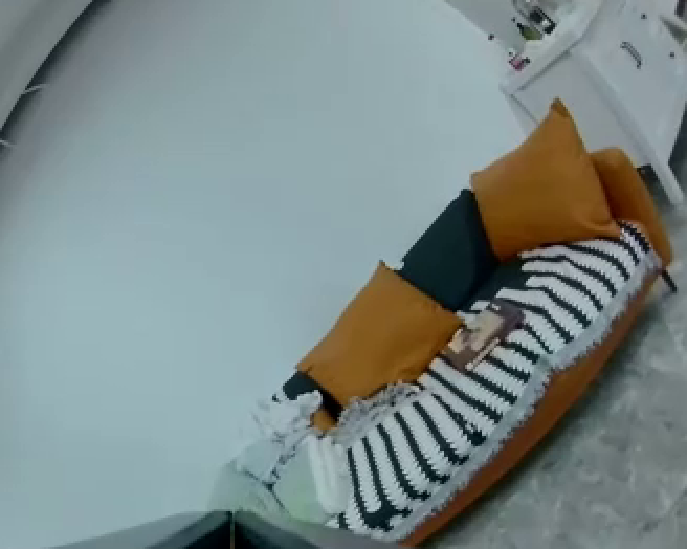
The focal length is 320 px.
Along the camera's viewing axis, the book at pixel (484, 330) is 86 centimetres out.
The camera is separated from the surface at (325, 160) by 120 centimetres.
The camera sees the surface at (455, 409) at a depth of 75 centimetres.
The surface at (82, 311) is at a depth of 105 centimetres.
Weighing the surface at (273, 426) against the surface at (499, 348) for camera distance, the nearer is the surface at (499, 348).
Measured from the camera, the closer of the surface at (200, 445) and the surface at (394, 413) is the surface at (394, 413).
